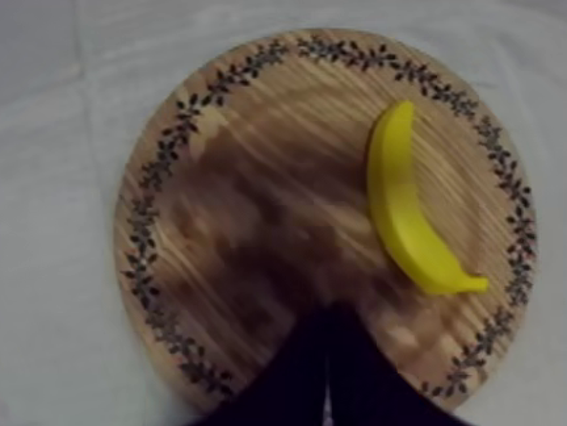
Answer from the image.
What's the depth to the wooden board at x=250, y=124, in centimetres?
~36.0 centimetres
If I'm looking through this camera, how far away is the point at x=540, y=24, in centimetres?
~38.9 centimetres
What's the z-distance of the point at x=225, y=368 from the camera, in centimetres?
~32.9 centimetres
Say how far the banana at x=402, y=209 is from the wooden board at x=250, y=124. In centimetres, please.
~12.3 centimetres
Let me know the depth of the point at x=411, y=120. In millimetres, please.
~343 millimetres
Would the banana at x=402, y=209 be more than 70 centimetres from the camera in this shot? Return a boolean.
false
